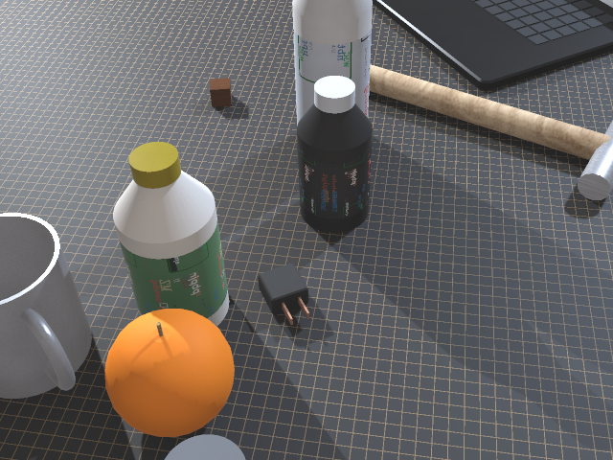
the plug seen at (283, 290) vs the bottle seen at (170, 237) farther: plug
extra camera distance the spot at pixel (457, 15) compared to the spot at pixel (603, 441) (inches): 14.8
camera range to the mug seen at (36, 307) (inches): 17.7
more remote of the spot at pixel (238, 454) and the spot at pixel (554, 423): spot at pixel (554, 423)
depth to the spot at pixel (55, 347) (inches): 17.1
